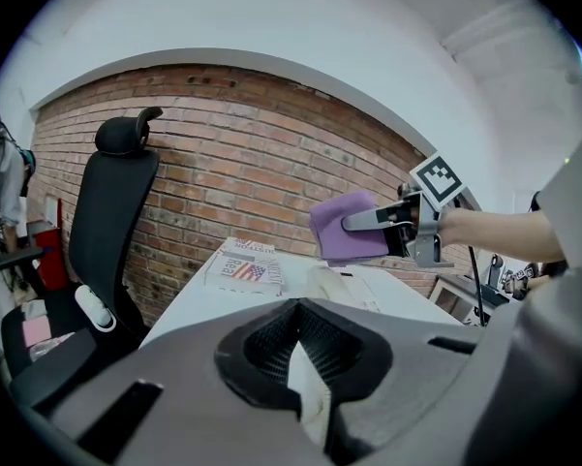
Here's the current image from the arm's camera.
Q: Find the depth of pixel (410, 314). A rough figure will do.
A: roughly 0.33 metres
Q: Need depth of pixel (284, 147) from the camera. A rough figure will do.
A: roughly 0.51 metres
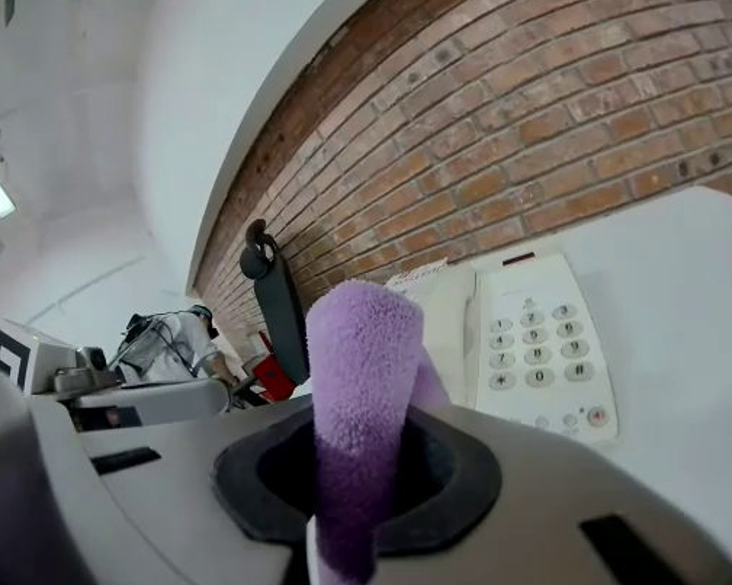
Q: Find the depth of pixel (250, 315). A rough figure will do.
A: roughly 1.56 metres
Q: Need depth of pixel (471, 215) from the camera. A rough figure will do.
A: roughly 0.47 metres
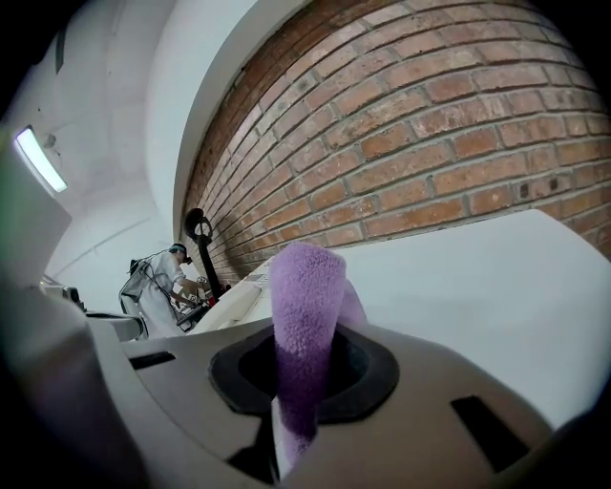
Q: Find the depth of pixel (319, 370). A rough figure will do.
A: roughly 0.06 metres
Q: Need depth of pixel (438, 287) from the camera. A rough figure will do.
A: roughly 0.15 metres
